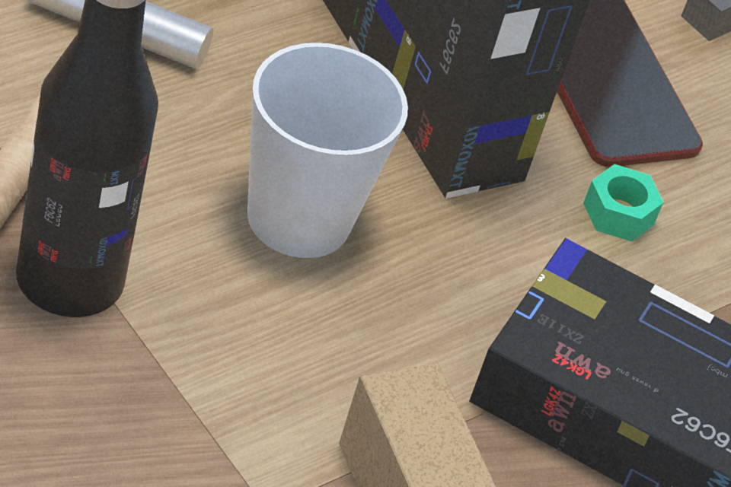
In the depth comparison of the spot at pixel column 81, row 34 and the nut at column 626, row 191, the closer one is the spot at pixel column 81, row 34.
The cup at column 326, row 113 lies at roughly 4.5 feet from the camera.
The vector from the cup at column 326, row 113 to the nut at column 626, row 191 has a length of 0.6 feet.
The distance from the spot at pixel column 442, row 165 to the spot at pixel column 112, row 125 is 0.9 feet.
